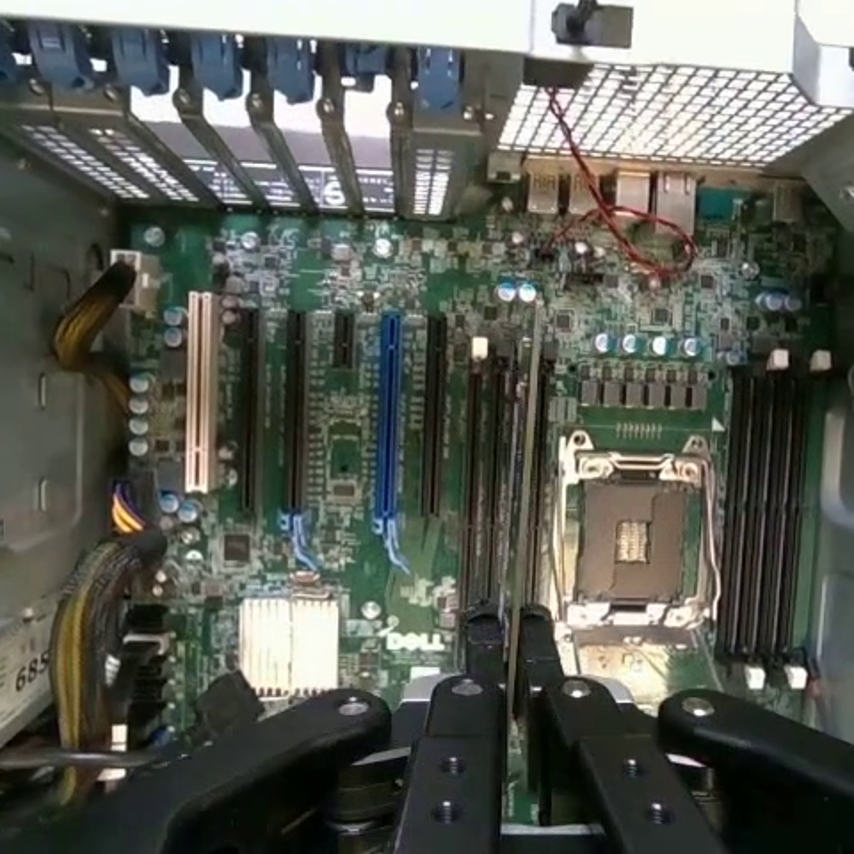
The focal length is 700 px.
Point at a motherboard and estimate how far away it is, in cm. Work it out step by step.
Position in the image: (399, 426)
Edge pixels: (129, 463), (815, 451)
Span in the image = √((815 − 129)² + (463 − 451)²) = 686 px
True span ≈ 31.8 cm
Depth = focal length × true span / span in the image = 700 × 31.8 / 686 = 32.4 cm
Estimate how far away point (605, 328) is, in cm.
32.2
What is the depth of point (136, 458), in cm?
31.1
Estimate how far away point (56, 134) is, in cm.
21.5
